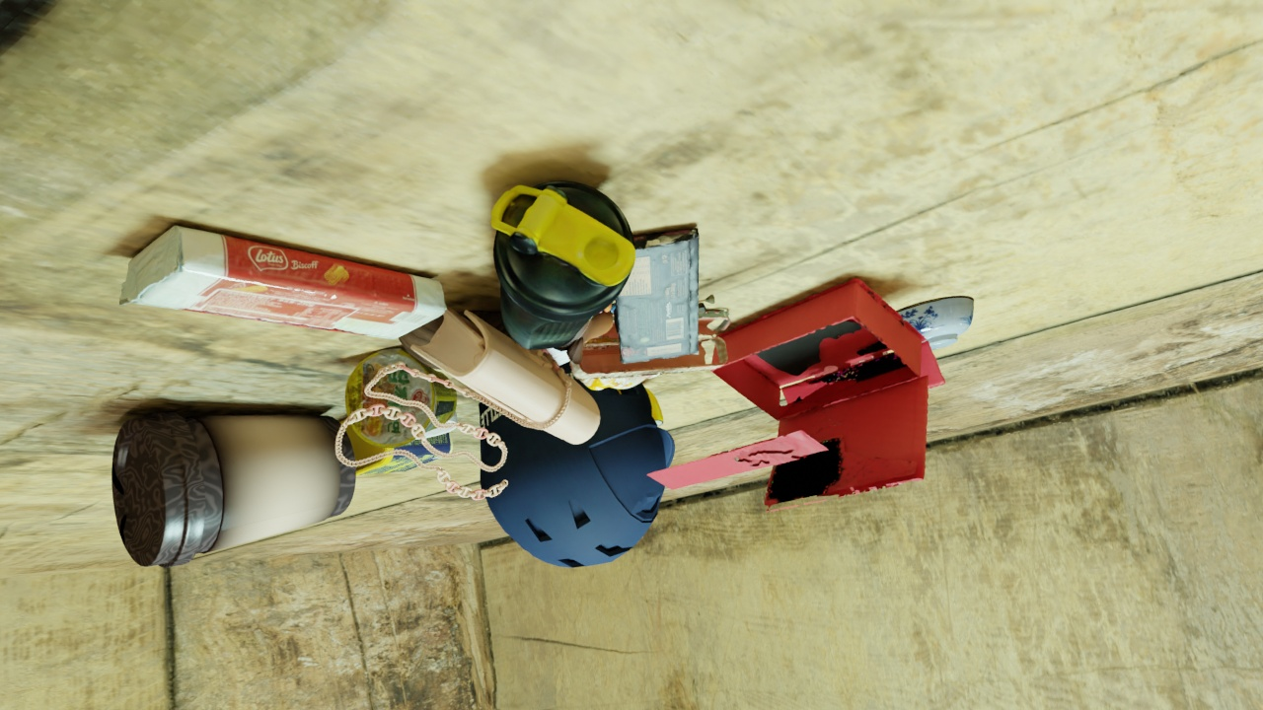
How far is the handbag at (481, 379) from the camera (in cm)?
83.2
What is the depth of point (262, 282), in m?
0.662
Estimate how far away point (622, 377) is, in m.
0.971
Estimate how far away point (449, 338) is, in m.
0.884
